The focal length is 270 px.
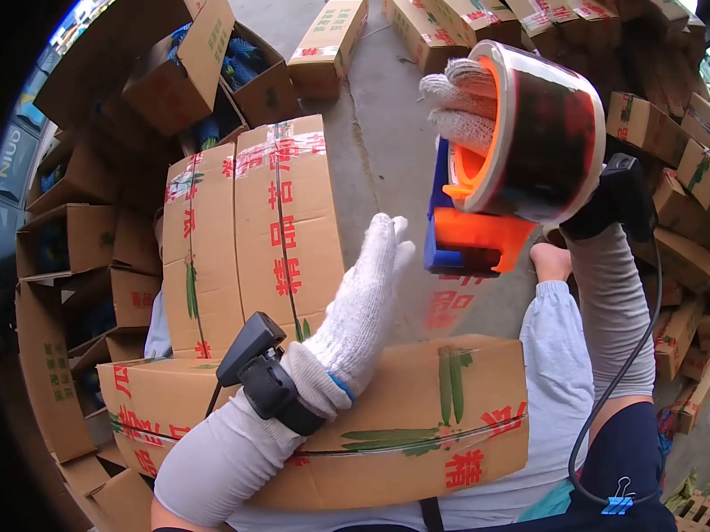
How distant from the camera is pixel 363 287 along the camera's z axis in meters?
0.174

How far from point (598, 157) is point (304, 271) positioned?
0.343 m

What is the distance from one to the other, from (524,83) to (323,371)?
0.181 meters

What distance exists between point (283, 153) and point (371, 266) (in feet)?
0.998

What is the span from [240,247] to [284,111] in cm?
47.3

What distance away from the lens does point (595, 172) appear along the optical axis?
0.073 m

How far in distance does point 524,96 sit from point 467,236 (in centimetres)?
11.1

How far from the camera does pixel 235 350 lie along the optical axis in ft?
0.661

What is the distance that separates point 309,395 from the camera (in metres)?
0.160

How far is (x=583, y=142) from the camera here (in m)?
0.068

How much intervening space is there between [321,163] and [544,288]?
54.6 cm

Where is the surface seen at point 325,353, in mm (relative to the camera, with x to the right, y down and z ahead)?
(-21, 58, 174)

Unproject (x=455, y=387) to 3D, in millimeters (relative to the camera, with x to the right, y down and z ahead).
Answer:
(87, 109, 213)

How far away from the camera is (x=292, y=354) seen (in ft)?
0.574

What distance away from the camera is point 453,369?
21.8 centimetres

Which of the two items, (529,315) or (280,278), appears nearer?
(280,278)

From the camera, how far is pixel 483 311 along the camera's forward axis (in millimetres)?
597

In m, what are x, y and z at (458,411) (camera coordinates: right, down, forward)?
(0.089, 0.132, 0.206)

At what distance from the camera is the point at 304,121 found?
40.3 centimetres
